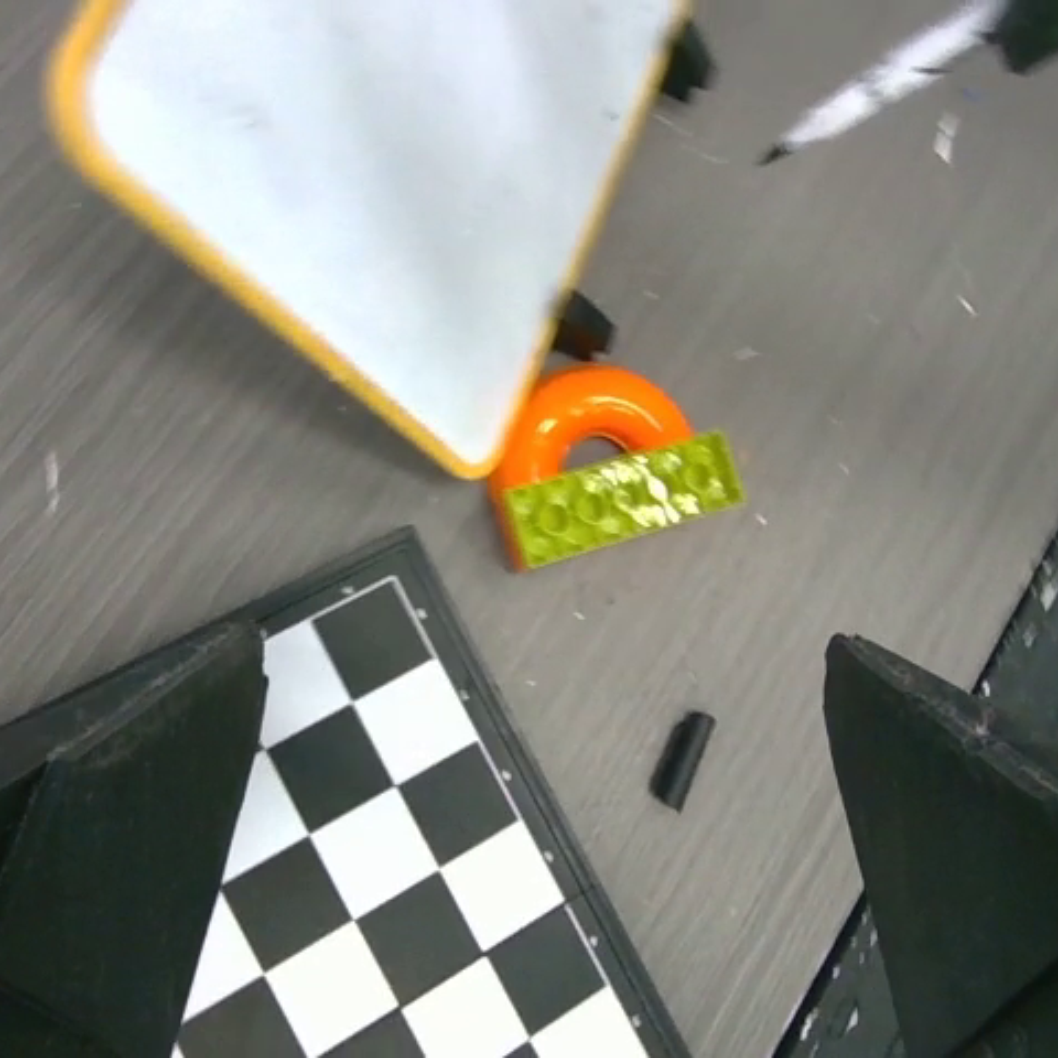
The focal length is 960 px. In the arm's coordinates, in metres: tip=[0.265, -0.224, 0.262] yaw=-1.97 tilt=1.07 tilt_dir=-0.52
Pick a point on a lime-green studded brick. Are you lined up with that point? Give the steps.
Lime-green studded brick: at (631, 494)
Spot straight below the gripper: (429, 685)
Gap right in the image ≈ 0.079 m
Gap up in the image ≈ 0.076 m
Image right, in the arm's axes = (cos(yaw), sin(yaw)) = (cos(-1.97), sin(-1.97)) = (-0.389, -0.921)
Image up, in the arm's axes = (-sin(yaw), cos(yaw)) = (0.921, -0.389)
Move = gap right × image right + gap up × image up = 0.079 × (-0.389, -0.921) + 0.076 × (0.921, -0.389) = (0.039, -0.102) m
Goal = tip + move = (0.265, -0.224) + (0.039, -0.102) = (0.304, -0.326) m
Distance to move = √(0.039² + (-0.102)²) = 0.109 m
Lined up (within 0.02 m)? 0.109 ≥ 0.02, so no
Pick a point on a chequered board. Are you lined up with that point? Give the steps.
Chequered board: at (411, 935)
Spot straight below the gripper: (429, 685)
Gap right in the image ≈ -0.005 m
Gap up in the image ≈ -0.092 m
Image right, in the arm's axes = (cos(yaw), sin(yaw)) = (cos(-1.97), sin(-1.97)) = (-0.389, -0.921)
Image up, in the arm's axes = (-sin(yaw), cos(yaw)) = (0.921, -0.389)
Move = gap right × image right + gap up × image up = -0.005 × (-0.389, -0.921) + (-0.092) × (0.921, -0.389) = (-0.083, 0.040) m
Goal = tip + move = (0.265, -0.224) + (-0.083, 0.040) = (0.182, -0.184) m
Distance to move = √((-0.083)² + 0.040²) = 0.092 m
Lined up (within 0.02 m)? 0.092 ≥ 0.02, so no
